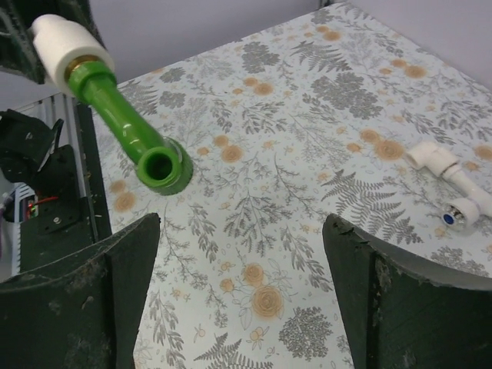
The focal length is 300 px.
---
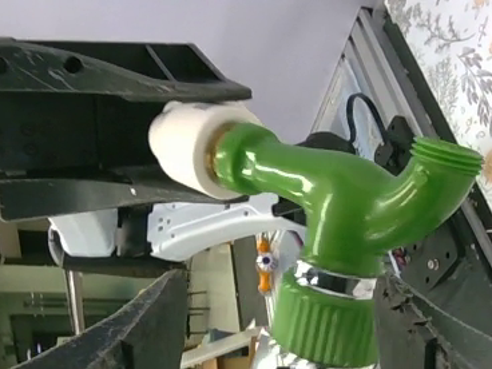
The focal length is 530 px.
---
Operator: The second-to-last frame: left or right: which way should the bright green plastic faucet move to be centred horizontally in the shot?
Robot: right
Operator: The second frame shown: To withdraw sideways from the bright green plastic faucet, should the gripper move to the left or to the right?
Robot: left
